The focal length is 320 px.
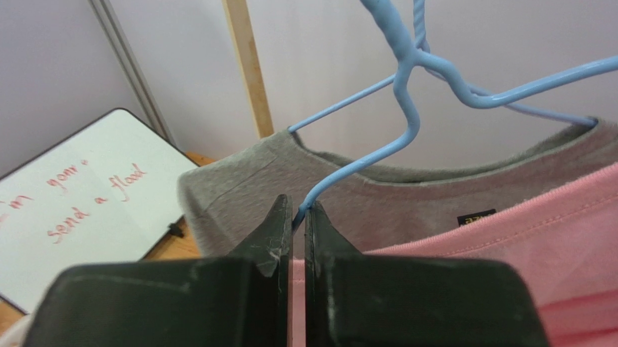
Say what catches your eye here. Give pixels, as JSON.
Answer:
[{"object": "hanger", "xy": [408, 104]}]

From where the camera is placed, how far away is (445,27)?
1.315 ft

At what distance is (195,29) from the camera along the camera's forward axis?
620mm

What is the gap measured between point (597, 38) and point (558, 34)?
34mm

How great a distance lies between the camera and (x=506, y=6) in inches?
14.10

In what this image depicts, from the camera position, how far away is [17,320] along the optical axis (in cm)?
59.2

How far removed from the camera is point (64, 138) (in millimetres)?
714

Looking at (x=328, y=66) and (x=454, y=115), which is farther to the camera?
(x=328, y=66)

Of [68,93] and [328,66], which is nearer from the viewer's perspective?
[328,66]

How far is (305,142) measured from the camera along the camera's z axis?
0.661 meters

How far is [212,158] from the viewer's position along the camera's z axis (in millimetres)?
896

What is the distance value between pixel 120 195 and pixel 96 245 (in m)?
0.112

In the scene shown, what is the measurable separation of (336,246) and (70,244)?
2.252 ft

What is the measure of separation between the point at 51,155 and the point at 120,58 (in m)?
0.282

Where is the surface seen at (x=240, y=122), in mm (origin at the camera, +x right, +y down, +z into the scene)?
(-157, -117, 730)

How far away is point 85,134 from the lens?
0.697 metres

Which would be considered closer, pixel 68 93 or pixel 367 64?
pixel 367 64

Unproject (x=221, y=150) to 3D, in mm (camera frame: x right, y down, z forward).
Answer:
(-231, -61, 845)
